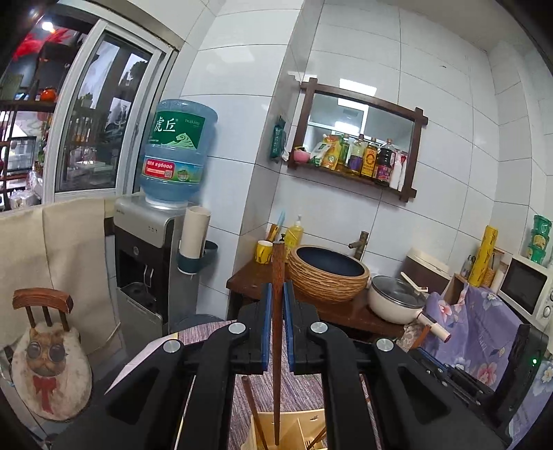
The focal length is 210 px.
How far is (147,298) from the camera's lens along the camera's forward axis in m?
0.77

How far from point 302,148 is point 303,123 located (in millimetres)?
161

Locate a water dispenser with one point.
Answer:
[152,263]

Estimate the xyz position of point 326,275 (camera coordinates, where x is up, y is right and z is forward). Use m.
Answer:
(-0.160, 0.186, 0.777)

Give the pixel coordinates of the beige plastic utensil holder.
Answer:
(301, 426)

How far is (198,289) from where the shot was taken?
98.2cm

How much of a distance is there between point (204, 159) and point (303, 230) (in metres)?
0.68

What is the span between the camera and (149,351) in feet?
1.22

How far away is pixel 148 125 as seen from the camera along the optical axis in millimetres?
734

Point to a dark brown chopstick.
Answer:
[277,277]

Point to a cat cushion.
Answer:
(45,360)

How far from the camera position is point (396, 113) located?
92.9 cm

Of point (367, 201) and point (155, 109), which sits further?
point (367, 201)

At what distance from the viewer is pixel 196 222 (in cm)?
66.4

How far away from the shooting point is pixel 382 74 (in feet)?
3.00

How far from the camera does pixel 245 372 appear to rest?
0.06 meters

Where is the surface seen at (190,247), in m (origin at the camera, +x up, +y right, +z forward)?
(-0.050, -0.297, 0.688)

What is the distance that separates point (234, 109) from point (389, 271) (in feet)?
3.88

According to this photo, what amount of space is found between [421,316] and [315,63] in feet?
4.84

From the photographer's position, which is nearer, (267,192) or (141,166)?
(141,166)

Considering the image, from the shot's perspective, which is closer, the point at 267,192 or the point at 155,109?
the point at 155,109
